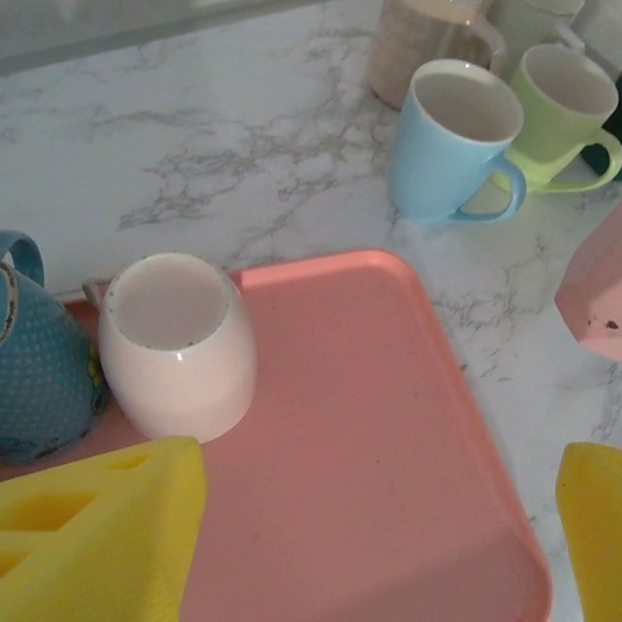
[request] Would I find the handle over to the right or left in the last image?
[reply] left
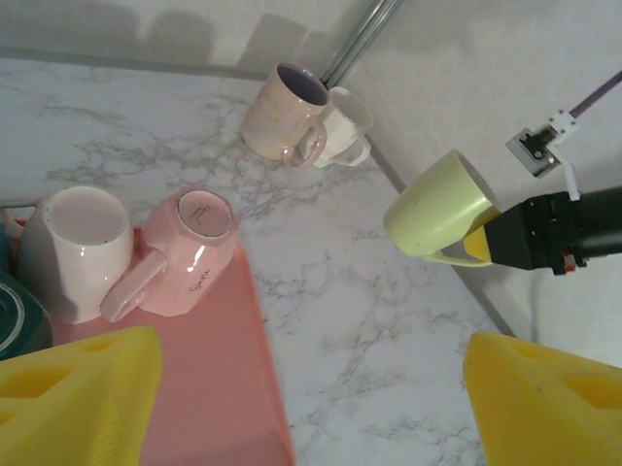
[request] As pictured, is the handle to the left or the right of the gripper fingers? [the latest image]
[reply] left
